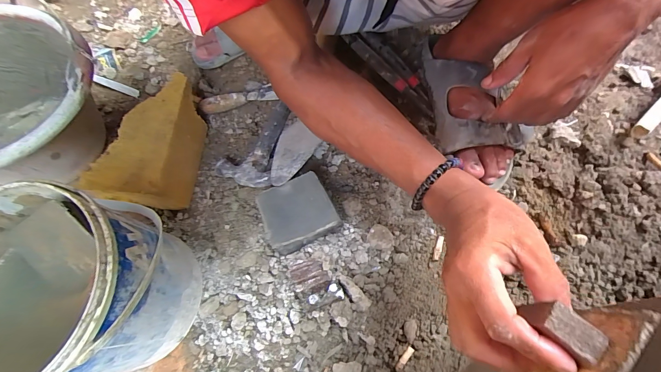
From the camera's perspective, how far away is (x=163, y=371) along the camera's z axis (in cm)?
40.2

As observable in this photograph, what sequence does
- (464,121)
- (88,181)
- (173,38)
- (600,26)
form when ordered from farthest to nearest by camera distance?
(173,38)
(88,181)
(464,121)
(600,26)

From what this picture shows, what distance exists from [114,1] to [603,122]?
85.3 centimetres

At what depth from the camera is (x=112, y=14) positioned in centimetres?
62.9

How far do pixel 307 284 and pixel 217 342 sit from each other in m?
0.135

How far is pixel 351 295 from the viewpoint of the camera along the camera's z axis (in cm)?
37.6

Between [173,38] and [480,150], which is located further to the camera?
[173,38]

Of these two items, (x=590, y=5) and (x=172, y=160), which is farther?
(x=172, y=160)

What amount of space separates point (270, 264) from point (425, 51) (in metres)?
0.367

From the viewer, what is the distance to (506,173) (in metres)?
0.395

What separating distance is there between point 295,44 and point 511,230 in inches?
9.67

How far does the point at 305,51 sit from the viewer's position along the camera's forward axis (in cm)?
32.4

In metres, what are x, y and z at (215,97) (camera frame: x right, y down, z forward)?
(-0.180, -0.139, 0.511)

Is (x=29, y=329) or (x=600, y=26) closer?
(x=600, y=26)

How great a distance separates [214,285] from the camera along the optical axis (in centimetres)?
42.3

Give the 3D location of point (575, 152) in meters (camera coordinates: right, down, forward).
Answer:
(0.314, -0.043, 0.419)

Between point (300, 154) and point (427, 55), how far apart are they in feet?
0.764

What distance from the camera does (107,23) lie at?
0.614 metres

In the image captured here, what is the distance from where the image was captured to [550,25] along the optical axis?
11.41 inches

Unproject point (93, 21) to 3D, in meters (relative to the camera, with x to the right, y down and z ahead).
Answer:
(-0.452, -0.313, 0.623)

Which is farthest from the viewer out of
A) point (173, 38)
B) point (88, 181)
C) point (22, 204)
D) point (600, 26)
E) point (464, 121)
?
point (173, 38)

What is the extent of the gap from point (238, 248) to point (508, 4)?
1.337ft

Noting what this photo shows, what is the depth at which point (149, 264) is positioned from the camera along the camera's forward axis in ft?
1.046
